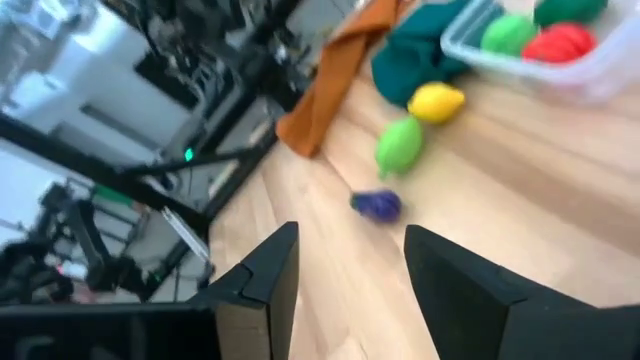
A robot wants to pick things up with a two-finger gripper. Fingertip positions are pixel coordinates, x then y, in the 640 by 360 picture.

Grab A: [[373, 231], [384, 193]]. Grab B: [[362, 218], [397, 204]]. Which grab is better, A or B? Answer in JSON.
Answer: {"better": "A", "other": "finger_hits_object"}

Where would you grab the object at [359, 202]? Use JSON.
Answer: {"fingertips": [[351, 214], [412, 208]]}

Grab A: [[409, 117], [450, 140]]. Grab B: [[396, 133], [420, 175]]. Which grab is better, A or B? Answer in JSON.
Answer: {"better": "B", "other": "slips"}

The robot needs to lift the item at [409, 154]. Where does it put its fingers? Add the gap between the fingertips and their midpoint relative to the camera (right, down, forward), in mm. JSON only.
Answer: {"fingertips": [[378, 179], [433, 128]], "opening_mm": 87, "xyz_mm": [105, -33, 384]}

